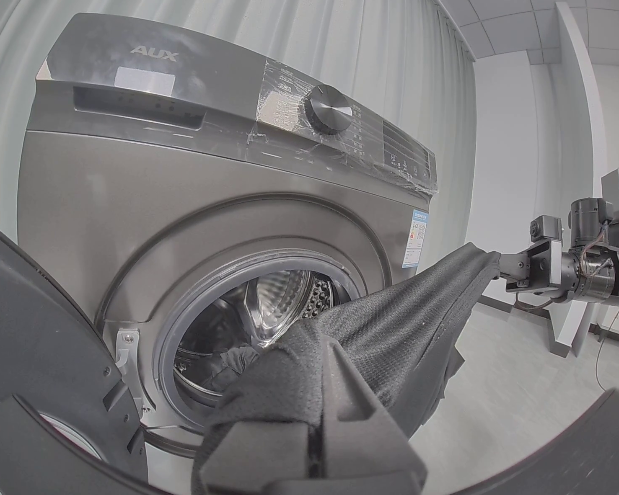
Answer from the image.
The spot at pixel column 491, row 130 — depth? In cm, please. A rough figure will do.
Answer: That's 172cm.
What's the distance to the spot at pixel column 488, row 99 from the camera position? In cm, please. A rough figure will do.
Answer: 166cm.
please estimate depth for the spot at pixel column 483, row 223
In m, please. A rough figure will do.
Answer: About 1.90m.
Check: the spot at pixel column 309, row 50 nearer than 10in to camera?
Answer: no
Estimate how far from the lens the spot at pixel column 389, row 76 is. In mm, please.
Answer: Depth: 947mm.
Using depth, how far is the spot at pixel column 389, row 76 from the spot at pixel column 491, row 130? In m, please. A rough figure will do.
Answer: About 1.75m, straight-line.
